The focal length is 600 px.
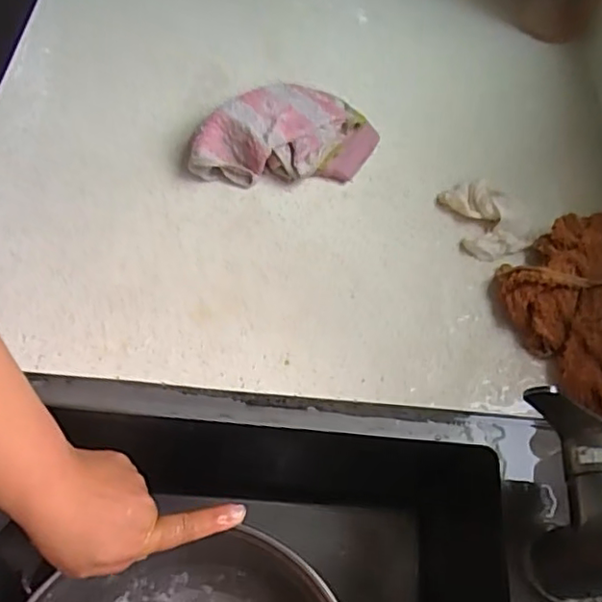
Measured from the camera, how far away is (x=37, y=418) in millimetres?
389

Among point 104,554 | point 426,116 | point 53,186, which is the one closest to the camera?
point 104,554

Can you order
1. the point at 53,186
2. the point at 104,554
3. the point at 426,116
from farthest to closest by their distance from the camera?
the point at 426,116 > the point at 53,186 > the point at 104,554

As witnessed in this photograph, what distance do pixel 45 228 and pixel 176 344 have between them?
0.512 feet

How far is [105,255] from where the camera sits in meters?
0.49

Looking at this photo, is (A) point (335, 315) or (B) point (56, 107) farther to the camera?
(B) point (56, 107)

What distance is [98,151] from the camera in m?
0.54

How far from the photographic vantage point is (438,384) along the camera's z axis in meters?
0.45

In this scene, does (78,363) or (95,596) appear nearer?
(78,363)

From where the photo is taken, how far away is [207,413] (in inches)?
17.17

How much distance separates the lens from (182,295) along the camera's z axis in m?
0.48

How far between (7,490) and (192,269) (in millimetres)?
209

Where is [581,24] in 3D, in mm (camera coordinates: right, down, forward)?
(286, -282, 614)

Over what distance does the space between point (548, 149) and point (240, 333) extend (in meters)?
0.36

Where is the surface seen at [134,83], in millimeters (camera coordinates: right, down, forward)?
(-166, -217, 599)

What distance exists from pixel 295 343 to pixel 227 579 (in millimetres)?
250

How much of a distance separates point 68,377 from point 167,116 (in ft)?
0.90

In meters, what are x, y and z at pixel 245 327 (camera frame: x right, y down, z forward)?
(-0.043, 0.021, 0.467)

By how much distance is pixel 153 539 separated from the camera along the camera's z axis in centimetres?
42.5

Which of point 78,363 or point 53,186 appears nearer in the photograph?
point 78,363

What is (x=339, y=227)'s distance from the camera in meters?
0.52

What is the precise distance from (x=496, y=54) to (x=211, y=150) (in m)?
0.34

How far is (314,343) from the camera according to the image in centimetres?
46.1
